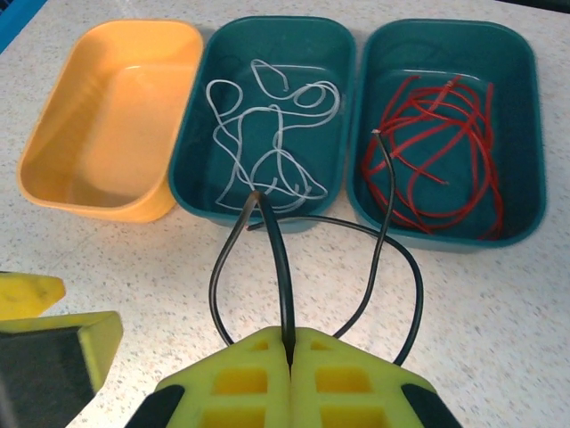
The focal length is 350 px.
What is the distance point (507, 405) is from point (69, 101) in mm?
538

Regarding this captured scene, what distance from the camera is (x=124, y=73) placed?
458 mm

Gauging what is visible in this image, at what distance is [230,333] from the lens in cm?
33.4

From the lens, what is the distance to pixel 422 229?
13.41 inches

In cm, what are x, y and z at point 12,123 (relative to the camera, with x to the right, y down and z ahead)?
(-36.7, -12.6, 46.1)

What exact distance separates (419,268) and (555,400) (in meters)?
0.149

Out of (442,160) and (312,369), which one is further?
(442,160)

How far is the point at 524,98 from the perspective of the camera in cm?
33.1

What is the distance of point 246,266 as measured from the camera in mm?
357

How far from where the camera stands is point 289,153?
0.387 meters

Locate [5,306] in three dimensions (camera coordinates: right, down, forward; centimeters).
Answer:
(-18.7, 5.9, 23.0)

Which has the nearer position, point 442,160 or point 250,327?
point 250,327

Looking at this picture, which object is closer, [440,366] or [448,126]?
[440,366]

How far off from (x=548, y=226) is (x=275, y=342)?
1.199 ft

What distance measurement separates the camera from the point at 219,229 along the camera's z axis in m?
0.375

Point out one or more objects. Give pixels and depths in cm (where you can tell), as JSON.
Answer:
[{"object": "red cable", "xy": [445, 152]}, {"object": "black cable", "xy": [277, 254]}, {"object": "white cable", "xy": [266, 152]}, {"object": "orange tray", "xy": [53, 183], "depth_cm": 38.2}]

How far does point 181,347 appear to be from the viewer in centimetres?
33.4

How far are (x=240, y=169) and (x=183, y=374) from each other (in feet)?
1.106
